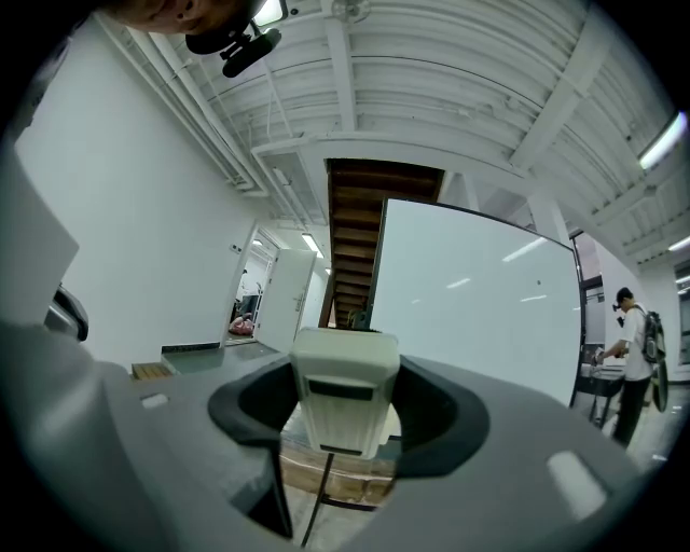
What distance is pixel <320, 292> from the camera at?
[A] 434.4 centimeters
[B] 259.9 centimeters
A
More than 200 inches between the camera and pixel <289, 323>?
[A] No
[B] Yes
A
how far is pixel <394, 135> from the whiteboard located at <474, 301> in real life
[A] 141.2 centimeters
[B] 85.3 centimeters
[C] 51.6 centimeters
A
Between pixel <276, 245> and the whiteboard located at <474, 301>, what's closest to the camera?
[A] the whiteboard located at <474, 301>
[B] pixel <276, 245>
A
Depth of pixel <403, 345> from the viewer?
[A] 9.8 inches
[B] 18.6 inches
B
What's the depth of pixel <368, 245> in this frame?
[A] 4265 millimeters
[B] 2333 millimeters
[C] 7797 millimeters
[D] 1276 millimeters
B
